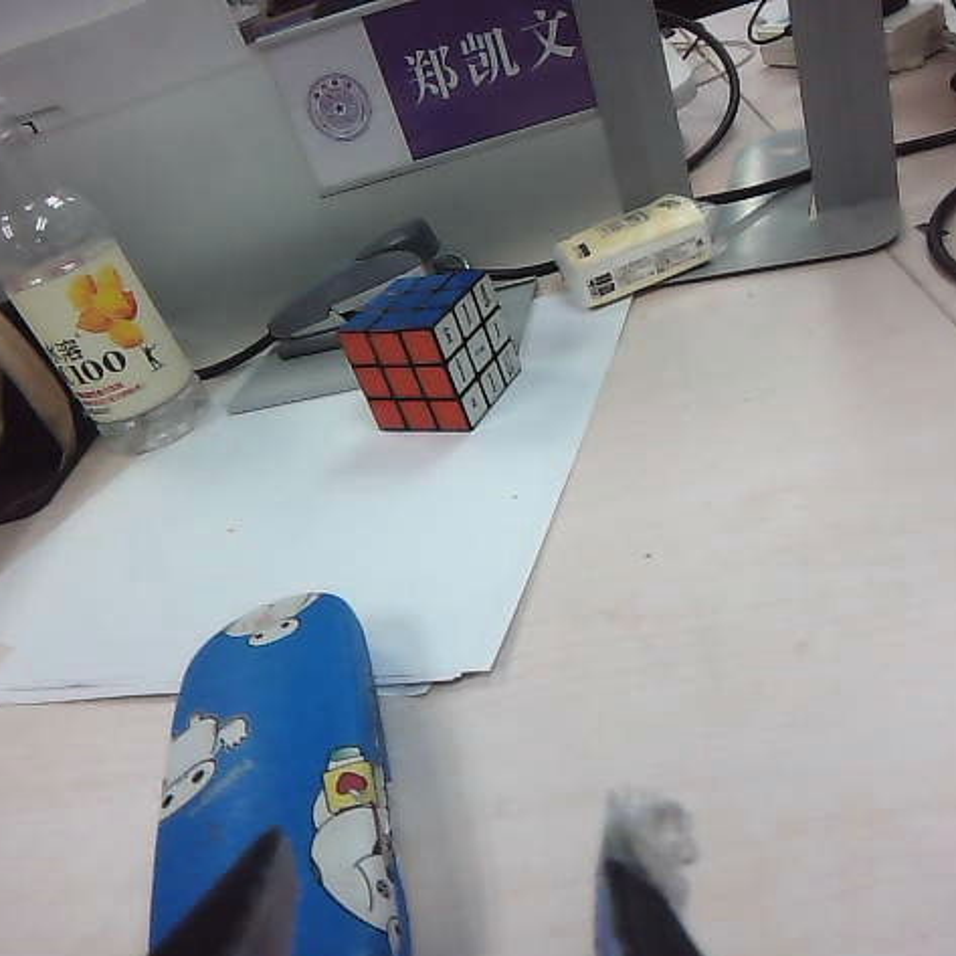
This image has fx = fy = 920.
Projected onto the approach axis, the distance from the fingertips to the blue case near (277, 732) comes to 12.0 centimeters.
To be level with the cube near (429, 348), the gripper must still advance 32.6 centimeters.
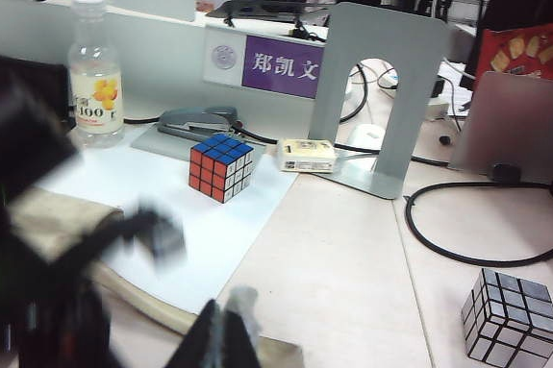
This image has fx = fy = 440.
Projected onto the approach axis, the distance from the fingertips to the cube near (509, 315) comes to 17.1 centimeters.
